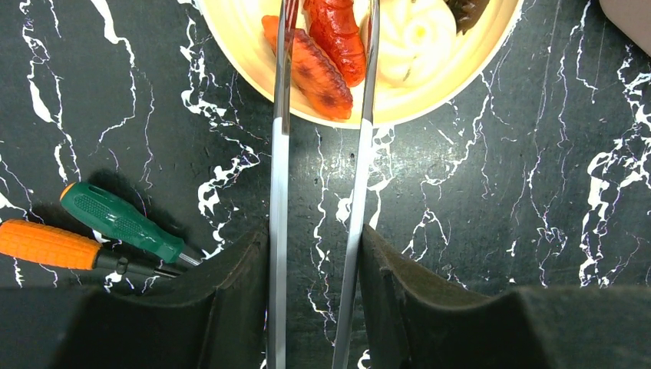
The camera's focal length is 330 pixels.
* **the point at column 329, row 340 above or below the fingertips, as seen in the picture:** below
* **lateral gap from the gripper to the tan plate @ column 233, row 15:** 2.0 in left
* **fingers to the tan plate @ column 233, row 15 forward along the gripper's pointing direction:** 5.0 in
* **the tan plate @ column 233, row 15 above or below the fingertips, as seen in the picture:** above
